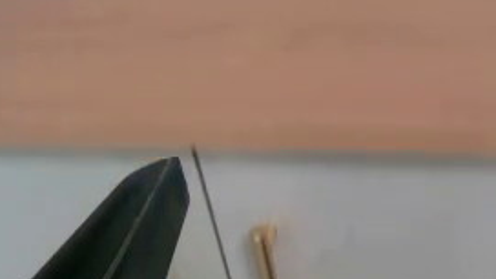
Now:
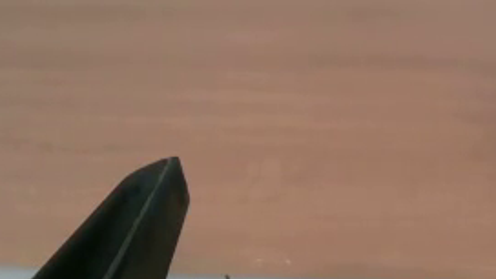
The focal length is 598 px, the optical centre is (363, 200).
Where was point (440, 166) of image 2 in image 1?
[453, 35]
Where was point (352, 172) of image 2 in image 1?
[349, 40]
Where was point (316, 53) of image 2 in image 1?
out of view
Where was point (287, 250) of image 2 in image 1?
[267, 113]
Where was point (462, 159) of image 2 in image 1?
[479, 29]
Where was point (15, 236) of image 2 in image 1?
out of view
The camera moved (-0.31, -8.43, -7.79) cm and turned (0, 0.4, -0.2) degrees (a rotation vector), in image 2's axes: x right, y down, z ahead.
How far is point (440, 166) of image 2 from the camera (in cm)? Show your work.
Match in image 1: (453, 35)
Lens distortion: small
Corrected for the turn = (453, 35) rotated by (0, -0.4, 0.2) degrees = (449, 35)
Disparity in y = 35 - 166 = -131 px
Pixels from centre = 35 - 200 = -165 px
Depth = (focal length * move down - pixels from centre * move ahead) / disparity = (598 * (-8.43) - (-165) * (-7.79)) / (-131) = (-5041.14 - 1285.35) / (-131) = -6326.49 / (-131) = 48.3 cm
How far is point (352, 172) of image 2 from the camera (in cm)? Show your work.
Match in image 1: (349, 40)
Lens distortion: small
Corrected for the turn = (349, 40) rotated by (0, -0.4, 0.2) degrees = (345, 40)
Disparity in y = 40 - 172 = -132 px
Pixels from centre = 40 - 200 = -160 px
Depth = (focal length * move down - pixels from centre * move ahead) / disparity = (598 * (-8.43) - (-160) * (-7.79)) / (-132) = (-5041.14 - 1246.4) / (-132) = -6287.54 / (-132) = 47.6 cm
